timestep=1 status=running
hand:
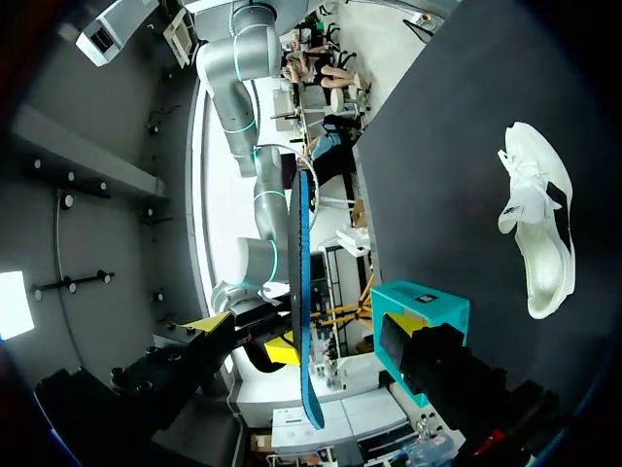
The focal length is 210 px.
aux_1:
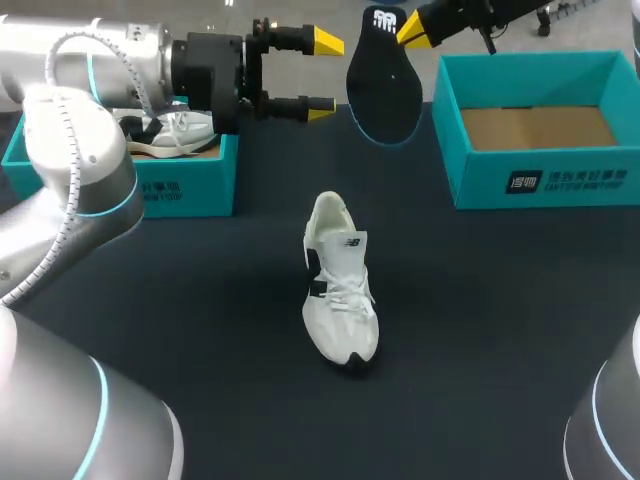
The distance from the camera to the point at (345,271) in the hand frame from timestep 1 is 3.21 metres.
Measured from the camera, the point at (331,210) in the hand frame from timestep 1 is 3.21 metres away.
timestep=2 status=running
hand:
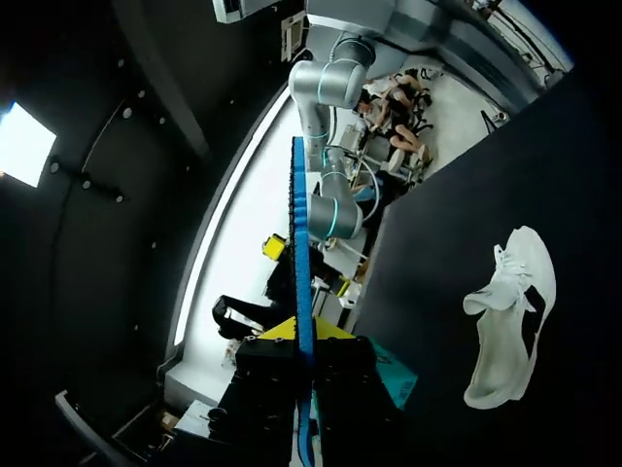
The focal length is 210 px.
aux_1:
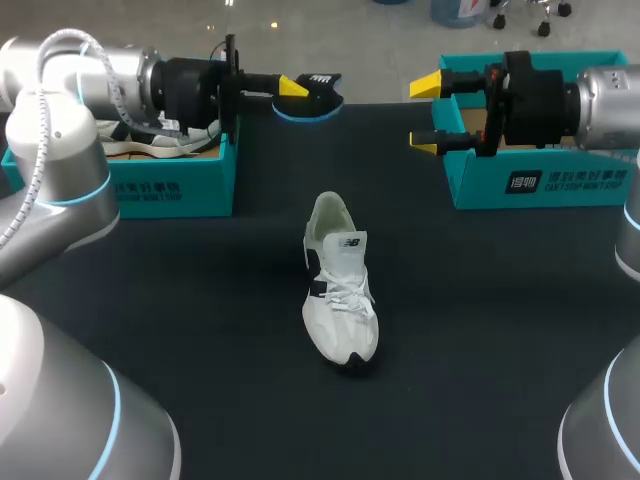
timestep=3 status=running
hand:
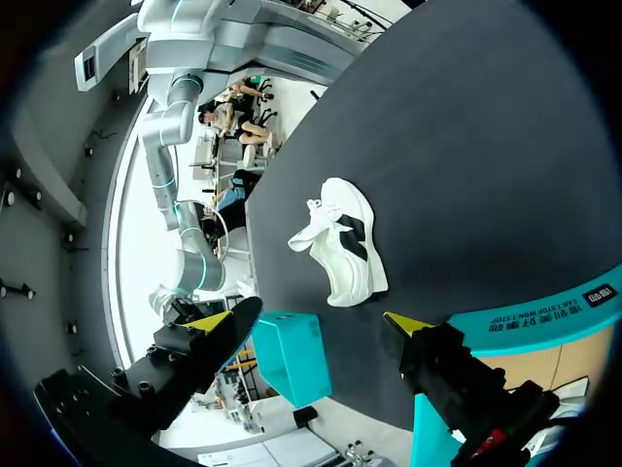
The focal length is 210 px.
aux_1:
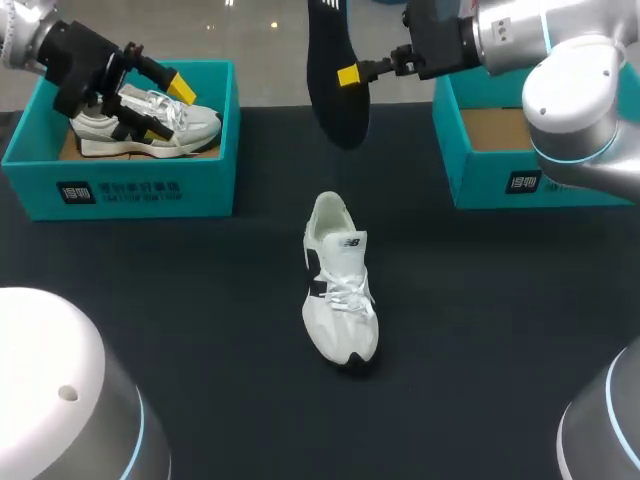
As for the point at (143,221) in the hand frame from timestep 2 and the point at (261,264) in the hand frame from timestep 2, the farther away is the point at (261,264) in the hand frame from timestep 2.
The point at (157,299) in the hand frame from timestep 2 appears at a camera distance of 2.60 metres.
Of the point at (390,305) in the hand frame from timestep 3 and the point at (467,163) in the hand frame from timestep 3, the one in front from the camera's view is the point at (467,163) in the hand frame from timestep 3.
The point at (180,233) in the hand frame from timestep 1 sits 2.68 metres from the camera.
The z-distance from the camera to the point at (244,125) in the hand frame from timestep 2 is 3.10 metres.
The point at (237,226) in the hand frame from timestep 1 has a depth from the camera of 3.08 metres.
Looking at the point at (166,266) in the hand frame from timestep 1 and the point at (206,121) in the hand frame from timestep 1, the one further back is the point at (206,121) in the hand frame from timestep 1.
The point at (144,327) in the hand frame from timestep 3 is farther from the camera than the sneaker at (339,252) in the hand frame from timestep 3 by 1.78 metres.
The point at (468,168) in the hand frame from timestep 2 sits 0.44 metres from the camera.
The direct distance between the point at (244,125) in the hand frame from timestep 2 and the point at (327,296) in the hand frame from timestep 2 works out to 3.23 metres.
